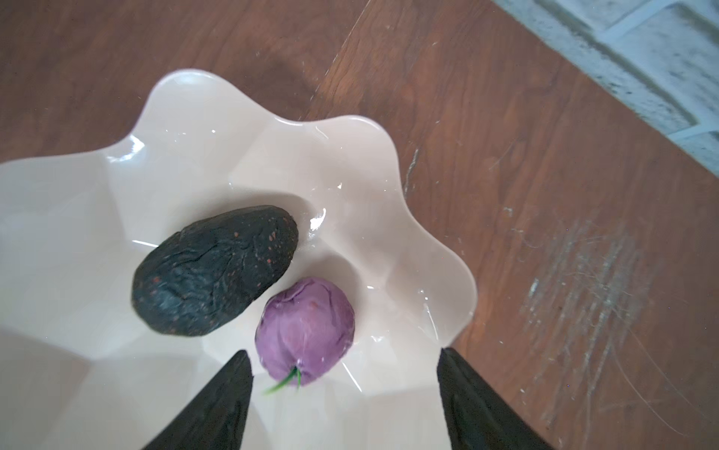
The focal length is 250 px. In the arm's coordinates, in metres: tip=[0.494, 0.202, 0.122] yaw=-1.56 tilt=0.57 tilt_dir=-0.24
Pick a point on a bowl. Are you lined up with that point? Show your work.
Bowl: at (350, 156)
Going straight down, the gripper lands at: (329, 322)
Gap right in the picture ≈ 0.012 m
Gap up in the picture ≈ 0.090 m
Picture right, in the arm's axes = (cos(yaw), sin(yaw)) = (cos(-1.56), sin(-1.56)) = (0.011, -1.000)
Picture up, in the arm's axes = (-sin(yaw), cos(yaw)) = (1.000, 0.011)
Move = gap right · picture right + gap up · picture up = 0.012 · (0.011, -1.000) + 0.090 · (1.000, 0.011) = (0.090, -0.011) m
Target = tip + move = (0.494, 0.202) + (0.090, -0.011) = (0.584, 0.191) m
Distance to move = √(0.090² + (-0.011)²) = 0.091 m
Lined up (within 0.02 m)? 0.091 ≥ 0.02, so no
